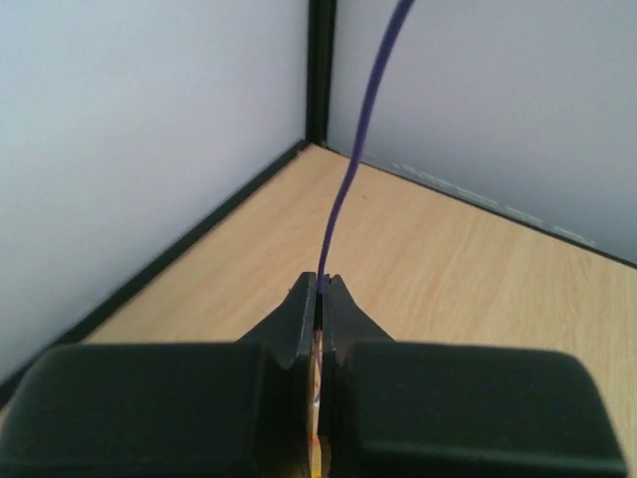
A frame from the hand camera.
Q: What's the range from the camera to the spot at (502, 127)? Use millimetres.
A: around 485 millimetres
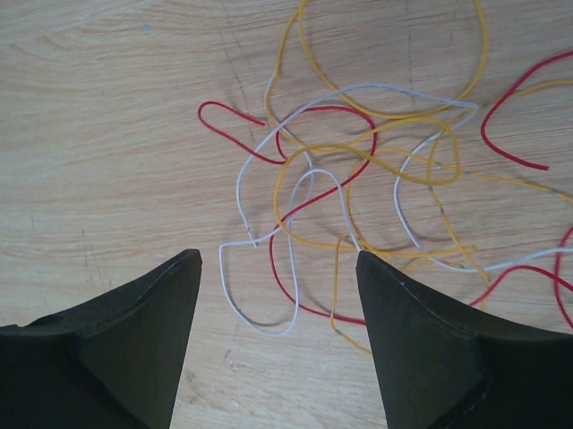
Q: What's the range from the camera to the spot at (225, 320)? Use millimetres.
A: around 261 millimetres
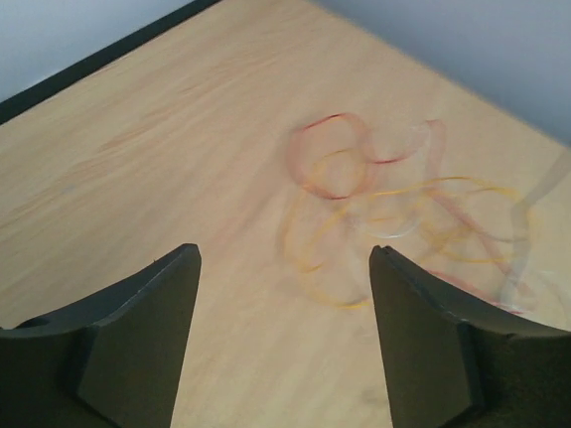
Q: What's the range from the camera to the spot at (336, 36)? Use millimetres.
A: around 520 millimetres
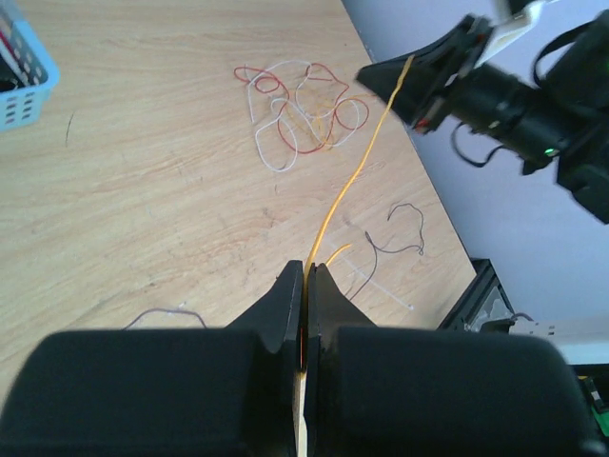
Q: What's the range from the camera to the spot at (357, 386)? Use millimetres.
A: around 31 millimetres
